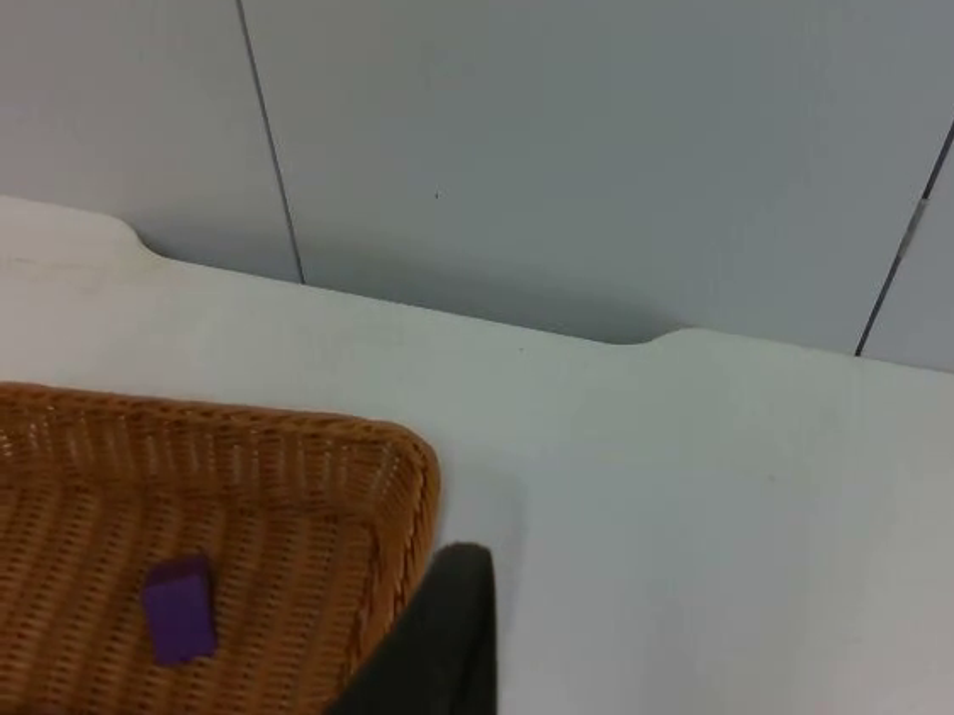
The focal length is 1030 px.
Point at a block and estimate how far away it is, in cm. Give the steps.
Pixel: (179, 583)
Edge pixels: (172, 560), (188, 659)
Size in the image = √((188 − 172)² + (659 − 560)²) = 100 px
True size ≈ 5.3 cm
Depth = focal length × true size ÷ size in the image = 1030 × 5.3 ÷ 100 = 54.6 cm
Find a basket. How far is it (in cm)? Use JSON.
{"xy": [308, 506], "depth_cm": 61.1}
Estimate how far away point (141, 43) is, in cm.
64.0
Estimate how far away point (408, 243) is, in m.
0.728
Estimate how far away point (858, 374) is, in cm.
70.4
